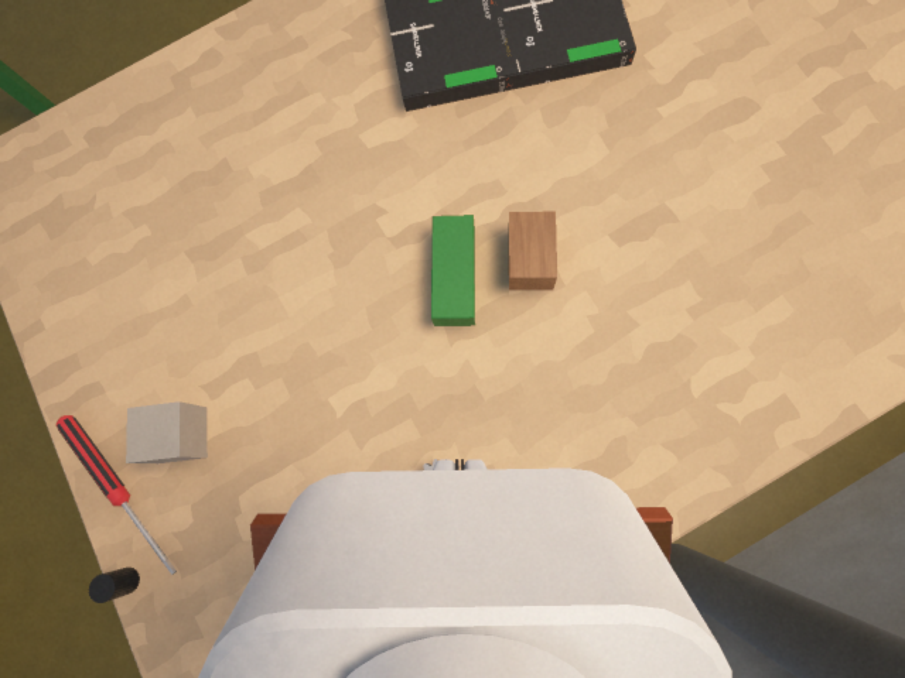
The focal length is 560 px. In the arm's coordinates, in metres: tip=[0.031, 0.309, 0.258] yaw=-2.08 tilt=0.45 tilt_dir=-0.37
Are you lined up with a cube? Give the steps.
Cube: pixel (166, 432)
Where the gripper would land: (479, 468)
Error right in the picture ≈ -0.195 m
Error up in the picture ≈ 0.024 m
Picture right, in the arm's axes = (cos(yaw), sin(yaw)) = (cos(-2.08), sin(-2.08)) = (-0.487, -0.873)
Picture up, in the arm's axes = (-sin(yaw), cos(yaw)) = (0.873, -0.487)
Move = error right × picture right + error up × picture up = -0.195 × (-0.487, -0.873) + 0.024 × (0.873, -0.487) = (0.116, 0.159) m
Target = tip + move = (0.031, 0.309) + (0.116, 0.159) = (0.147, 0.468) m
Distance to move = √(0.116² + 0.159²) = 0.197 m
Lined up (within 0.02 m)? 0.197 ≥ 0.02, so no
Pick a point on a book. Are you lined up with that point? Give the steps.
Book: pixel (501, 44)
Where the gripper would land: (479, 468)
Error right in the picture ≈ 0.025 m
Error up in the picture ≈ 0.307 m
Picture right, in the arm's axes = (cos(yaw), sin(yaw)) = (cos(-2.08), sin(-2.08)) = (-0.487, -0.873)
Picture up, in the arm's axes = (-sin(yaw), cos(yaw)) = (0.873, -0.487)
Move = error right × picture right + error up × picture up = 0.025 × (-0.487, -0.873) + 0.307 × (0.873, -0.487) = (0.256, -0.171) m
Target = tip + move = (0.031, 0.309) + (0.256, -0.171) = (0.287, 0.138) m
Distance to move = √(0.256² + (-0.171)²) = 0.308 m
Lined up (within 0.02 m)? 0.308 ≥ 0.02, so no
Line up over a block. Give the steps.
Block: pixel (453, 270)
Where the gripper would land: (479, 468)
Error right in the picture ≈ -0.013 m
Error up in the picture ≈ 0.129 m
Picture right, in the arm's axes = (cos(yaw), sin(yaw)) = (cos(-2.08), sin(-2.08)) = (-0.487, -0.873)
Picture up, in the arm's axes = (-sin(yaw), cos(yaw)) = (0.873, -0.487)
Move = error right × picture right + error up × picture up = -0.013 × (-0.487, -0.873) + 0.129 × (0.873, -0.487) = (0.119, -0.051) m
Target = tip + move = (0.031, 0.309) + (0.119, -0.051) = (0.150, 0.258) m
Distance to move = √(0.119² + (-0.051)²) = 0.129 m
Lined up to begin with (within 0.02 m)? 0.129 ≥ 0.02, so no
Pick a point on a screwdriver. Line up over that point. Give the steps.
Screwdriver: pixel (103, 476)
Where the gripper would land: (479, 468)
Error right in the picture ≈ -0.249 m
Error up in the picture ≈ -0.003 m
Picture right, in the arm's axes = (cos(yaw), sin(yaw)) = (cos(-2.08), sin(-2.08)) = (-0.487, -0.873)
Picture up, in the arm's axes = (-sin(yaw), cos(yaw)) = (0.873, -0.487)
Move = error right × picture right + error up × picture up = -0.249 × (-0.487, -0.873) + (-0.003) × (0.873, -0.487) = (0.119, 0.219) m
Target = tip + move = (0.031, 0.309) + (0.119, 0.219) = (0.150, 0.528) m
Distance to move = √(0.119² + 0.219²) = 0.249 m
Lined up to begin with (within 0.02 m)? 0.249 ≥ 0.02, so no
